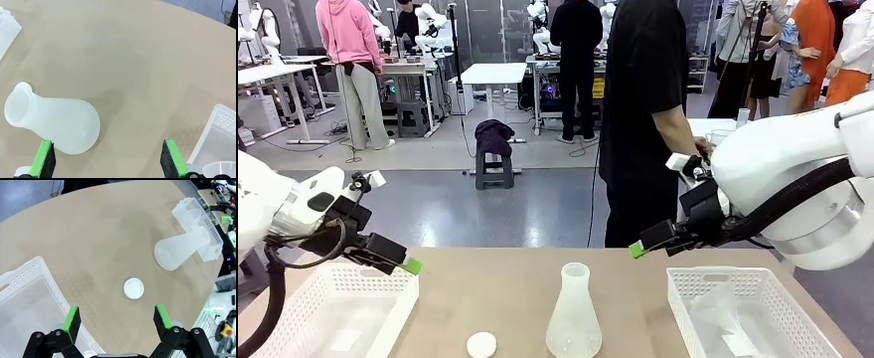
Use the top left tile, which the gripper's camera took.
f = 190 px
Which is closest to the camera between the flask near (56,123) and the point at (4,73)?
the flask near (56,123)

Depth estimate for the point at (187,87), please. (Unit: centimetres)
33.2 centimetres

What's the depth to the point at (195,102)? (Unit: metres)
0.320 metres

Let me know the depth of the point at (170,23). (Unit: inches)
15.1 inches

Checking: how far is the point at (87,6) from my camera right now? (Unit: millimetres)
458 millimetres

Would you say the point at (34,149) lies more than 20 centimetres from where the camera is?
yes

